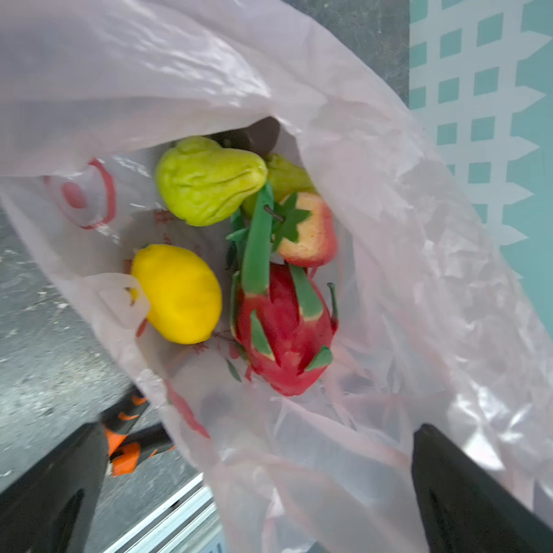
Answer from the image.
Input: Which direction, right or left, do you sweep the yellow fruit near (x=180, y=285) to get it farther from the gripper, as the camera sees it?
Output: Left
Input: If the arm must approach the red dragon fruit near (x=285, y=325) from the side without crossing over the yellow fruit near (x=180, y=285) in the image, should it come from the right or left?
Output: Right
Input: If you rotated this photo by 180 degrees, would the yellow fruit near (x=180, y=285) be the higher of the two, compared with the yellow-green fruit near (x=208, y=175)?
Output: Yes
